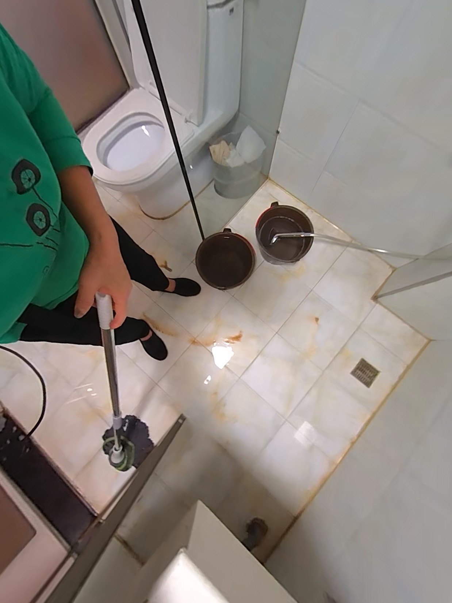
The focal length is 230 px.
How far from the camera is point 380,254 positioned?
1213mm

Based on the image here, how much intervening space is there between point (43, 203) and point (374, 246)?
130.6 centimetres

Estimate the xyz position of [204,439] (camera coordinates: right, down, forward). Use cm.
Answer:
(-10.3, 65.4, 107.4)

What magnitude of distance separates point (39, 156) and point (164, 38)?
2.903 ft

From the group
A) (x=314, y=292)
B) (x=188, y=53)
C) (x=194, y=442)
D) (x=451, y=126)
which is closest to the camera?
(x=451, y=126)

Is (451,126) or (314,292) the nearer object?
(451,126)

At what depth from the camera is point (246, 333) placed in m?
1.18

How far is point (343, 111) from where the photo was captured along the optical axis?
79.2 centimetres

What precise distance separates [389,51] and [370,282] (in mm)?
863

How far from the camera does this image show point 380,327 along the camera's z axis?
1.16 m

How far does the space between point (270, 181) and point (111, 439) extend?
1.57 metres

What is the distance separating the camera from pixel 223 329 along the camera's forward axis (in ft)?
3.90

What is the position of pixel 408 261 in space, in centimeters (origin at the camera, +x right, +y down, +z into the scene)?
(90.5, -20.0, 112.5)

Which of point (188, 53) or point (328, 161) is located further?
point (328, 161)

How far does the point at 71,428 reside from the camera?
3.594 ft

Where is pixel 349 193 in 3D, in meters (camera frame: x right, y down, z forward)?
(0.578, -0.503, 1.057)

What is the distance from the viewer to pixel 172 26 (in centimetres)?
71.2

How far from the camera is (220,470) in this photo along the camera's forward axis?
3.349 ft

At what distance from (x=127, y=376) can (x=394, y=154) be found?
144.8cm

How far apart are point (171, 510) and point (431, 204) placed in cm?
165.0

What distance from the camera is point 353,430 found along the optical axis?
3.523ft

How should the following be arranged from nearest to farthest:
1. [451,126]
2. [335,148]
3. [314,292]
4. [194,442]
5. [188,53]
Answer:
[451,126]
[188,53]
[335,148]
[194,442]
[314,292]
